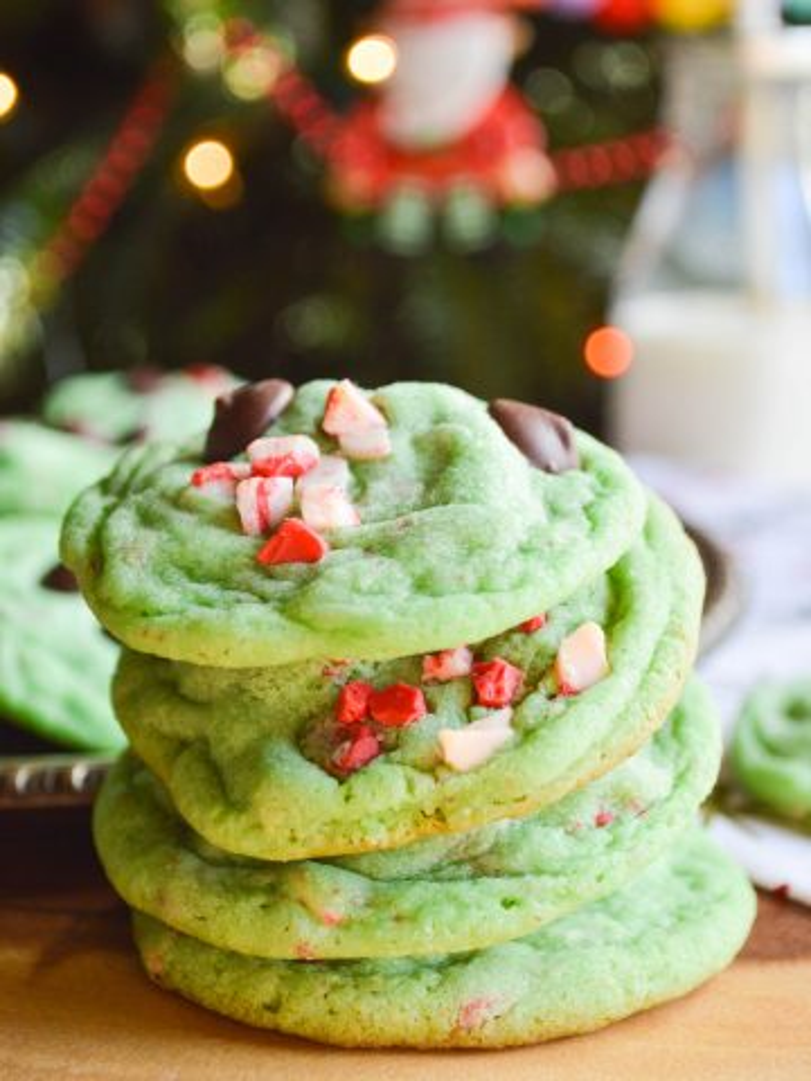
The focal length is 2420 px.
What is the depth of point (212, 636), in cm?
27.1
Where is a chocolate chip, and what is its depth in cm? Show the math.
Location: (244, 417)
Edge pixels: (203, 456), (284, 381)
Apparent size = √((284 − 203)² + (456 − 381)²) = 110 px
Actual size ≈ 1.4 cm
Depth = focal length × actual size / apparent size = 2420 × 1.4 / 110 = 30.8 cm
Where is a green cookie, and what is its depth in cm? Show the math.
Location: (415, 874)
Edge pixels: (127, 901), (690, 820)
Apparent size = √((690 − 127)² + (901 − 820)²) = 569 px
Actual size ≈ 6.7 cm
Depth = focal length × actual size / apparent size = 2420 × 6.7 / 569 = 28.5 cm
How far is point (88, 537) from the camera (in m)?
0.295
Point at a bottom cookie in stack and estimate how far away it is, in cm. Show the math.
Location: (447, 913)
Edge pixels: (136, 935), (749, 890)
Apparent size = √((749 − 136)² + (935 − 890)²) = 615 px
Actual size ≈ 7.2 cm
Depth = focal length × actual size / apparent size = 2420 × 7.2 / 615 = 28.3 cm
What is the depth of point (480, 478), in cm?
28.7
